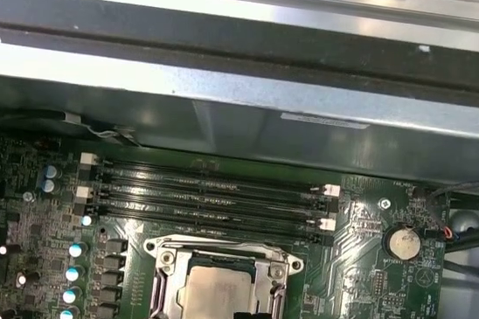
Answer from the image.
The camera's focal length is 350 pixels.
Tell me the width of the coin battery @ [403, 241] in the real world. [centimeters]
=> 2.3 cm
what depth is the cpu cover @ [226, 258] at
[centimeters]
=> 21.9 cm
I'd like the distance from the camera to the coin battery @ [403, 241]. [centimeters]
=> 21.8 cm
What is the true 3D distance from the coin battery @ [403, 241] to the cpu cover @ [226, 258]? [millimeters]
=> 112 mm
